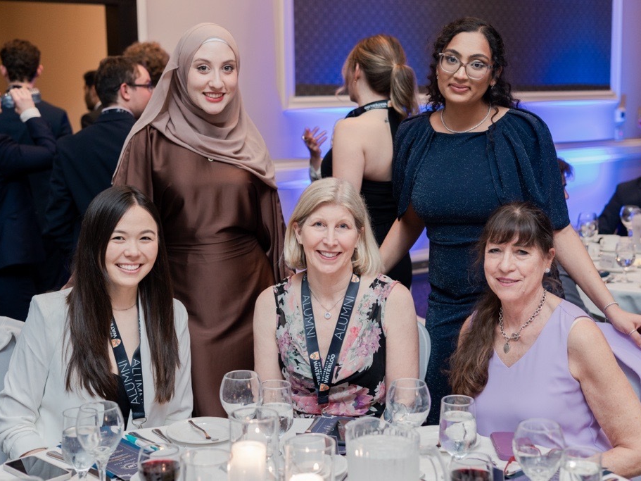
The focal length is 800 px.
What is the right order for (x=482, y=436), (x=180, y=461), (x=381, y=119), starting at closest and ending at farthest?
(x=180, y=461), (x=482, y=436), (x=381, y=119)

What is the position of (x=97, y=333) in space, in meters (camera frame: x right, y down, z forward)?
(-0.61, 0.25, 2.20)

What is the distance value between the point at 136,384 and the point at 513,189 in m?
1.28

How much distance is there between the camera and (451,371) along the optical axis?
86.5 inches

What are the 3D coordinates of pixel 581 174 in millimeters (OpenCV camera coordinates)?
(2459, -623, 7559)

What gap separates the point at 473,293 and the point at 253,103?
3184mm

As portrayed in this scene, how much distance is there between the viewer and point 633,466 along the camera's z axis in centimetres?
190

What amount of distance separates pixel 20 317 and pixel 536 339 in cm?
318

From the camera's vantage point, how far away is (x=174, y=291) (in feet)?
9.29

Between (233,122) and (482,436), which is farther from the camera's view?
(233,122)

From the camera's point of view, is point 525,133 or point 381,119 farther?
point 381,119

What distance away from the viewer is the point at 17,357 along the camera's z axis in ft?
7.14

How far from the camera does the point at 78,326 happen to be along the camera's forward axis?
2.19 meters

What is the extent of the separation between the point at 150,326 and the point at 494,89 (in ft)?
4.28

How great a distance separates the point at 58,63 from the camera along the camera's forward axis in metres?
8.52

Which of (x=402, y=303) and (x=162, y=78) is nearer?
(x=402, y=303)

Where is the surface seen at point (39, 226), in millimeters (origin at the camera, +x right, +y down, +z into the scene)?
(-1610, -80, 4599)

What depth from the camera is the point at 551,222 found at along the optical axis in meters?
2.51

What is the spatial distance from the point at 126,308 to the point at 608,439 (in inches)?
53.2

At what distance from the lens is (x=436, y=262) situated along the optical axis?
2655 millimetres

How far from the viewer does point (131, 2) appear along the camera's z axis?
16.4 feet

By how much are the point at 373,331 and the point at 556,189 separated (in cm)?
76

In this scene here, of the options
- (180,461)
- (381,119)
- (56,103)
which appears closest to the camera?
(180,461)
